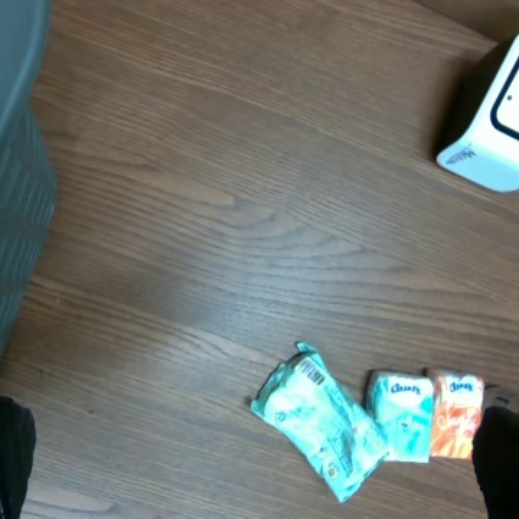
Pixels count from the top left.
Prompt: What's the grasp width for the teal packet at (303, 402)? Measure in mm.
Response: 65

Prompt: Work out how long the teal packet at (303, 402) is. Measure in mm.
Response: 117

